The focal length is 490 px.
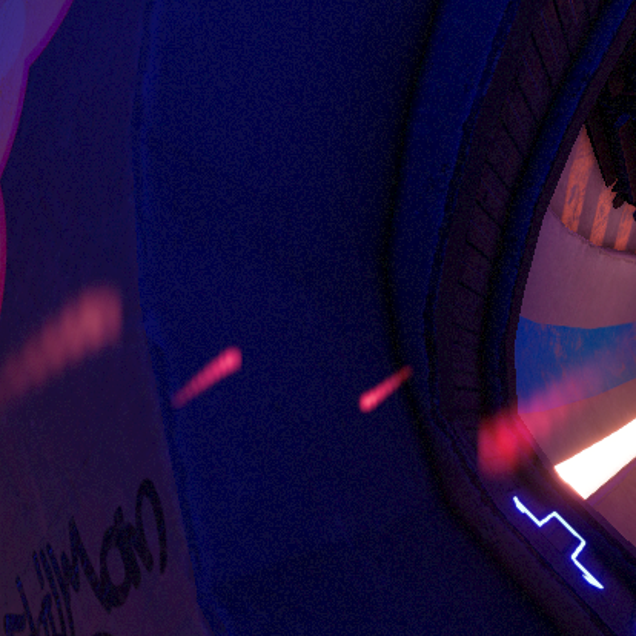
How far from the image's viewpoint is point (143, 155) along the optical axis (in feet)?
8.24

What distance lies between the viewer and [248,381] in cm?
259

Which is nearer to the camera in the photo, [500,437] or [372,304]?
[372,304]

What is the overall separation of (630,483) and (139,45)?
35.7ft

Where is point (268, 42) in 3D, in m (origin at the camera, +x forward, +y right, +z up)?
(3.22, -0.30, 1.63)

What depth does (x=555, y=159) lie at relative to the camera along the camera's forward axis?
5949 millimetres

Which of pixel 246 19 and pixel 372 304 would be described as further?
pixel 372 304

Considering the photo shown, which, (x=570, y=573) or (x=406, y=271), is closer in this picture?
(x=570, y=573)

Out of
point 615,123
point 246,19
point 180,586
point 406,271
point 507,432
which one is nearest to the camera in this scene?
point 180,586

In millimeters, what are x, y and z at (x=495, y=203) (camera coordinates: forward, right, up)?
(5701, 1957, 1216)

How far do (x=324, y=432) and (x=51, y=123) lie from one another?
2437 mm

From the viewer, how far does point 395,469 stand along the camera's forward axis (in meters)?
3.41

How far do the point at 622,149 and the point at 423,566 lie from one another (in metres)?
7.86

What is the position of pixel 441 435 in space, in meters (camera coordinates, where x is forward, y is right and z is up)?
(3.94, 1.01, -0.98)

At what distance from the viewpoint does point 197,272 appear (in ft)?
8.53

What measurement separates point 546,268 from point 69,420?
25.2 feet

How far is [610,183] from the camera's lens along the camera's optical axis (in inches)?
405

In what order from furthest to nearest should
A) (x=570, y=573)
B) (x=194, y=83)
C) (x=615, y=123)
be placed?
(x=615, y=123)
(x=570, y=573)
(x=194, y=83)

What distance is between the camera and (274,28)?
3254 millimetres

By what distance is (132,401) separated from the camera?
2205 millimetres

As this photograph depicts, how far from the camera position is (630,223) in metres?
12.6

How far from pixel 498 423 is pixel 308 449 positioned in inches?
147

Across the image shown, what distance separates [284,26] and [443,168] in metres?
1.72
